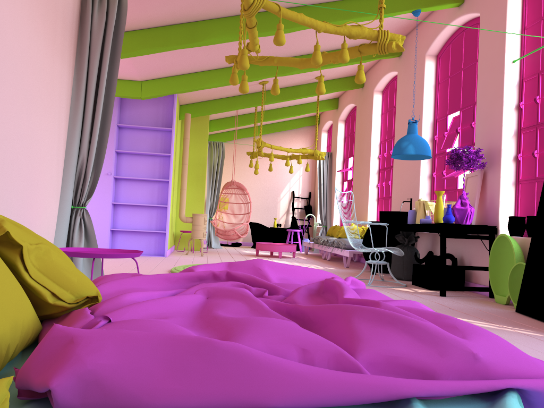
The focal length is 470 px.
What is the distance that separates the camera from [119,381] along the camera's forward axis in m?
1.06

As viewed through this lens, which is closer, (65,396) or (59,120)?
(65,396)

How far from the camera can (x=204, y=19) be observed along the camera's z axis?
19.3 ft

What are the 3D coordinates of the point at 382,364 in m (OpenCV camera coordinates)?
(0.31, 0.43, 1.31)

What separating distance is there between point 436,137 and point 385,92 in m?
2.68

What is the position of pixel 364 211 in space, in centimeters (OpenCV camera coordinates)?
(195, 4, 990)

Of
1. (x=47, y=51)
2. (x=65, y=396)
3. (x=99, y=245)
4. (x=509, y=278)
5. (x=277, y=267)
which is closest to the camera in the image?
(x=65, y=396)

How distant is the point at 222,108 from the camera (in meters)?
9.95

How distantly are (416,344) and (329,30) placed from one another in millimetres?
3317

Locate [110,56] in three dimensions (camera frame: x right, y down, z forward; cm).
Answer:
(-142, -135, 414)

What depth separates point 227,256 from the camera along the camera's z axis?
31.5 ft

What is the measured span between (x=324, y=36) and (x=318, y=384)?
7.07 m

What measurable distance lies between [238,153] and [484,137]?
9.25 m

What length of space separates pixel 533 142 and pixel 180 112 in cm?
677

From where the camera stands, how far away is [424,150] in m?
6.09

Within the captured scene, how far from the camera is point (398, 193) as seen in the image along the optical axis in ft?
27.0

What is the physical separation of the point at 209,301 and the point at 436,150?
6378mm

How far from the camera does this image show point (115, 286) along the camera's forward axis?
1974 millimetres

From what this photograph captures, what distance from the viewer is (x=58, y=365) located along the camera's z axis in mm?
1051

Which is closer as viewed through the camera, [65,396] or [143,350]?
[65,396]

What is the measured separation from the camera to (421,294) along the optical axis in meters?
5.28

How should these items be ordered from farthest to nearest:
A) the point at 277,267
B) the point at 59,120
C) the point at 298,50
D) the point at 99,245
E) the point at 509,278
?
the point at 99,245, the point at 298,50, the point at 509,278, the point at 59,120, the point at 277,267

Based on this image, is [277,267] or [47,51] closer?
[277,267]
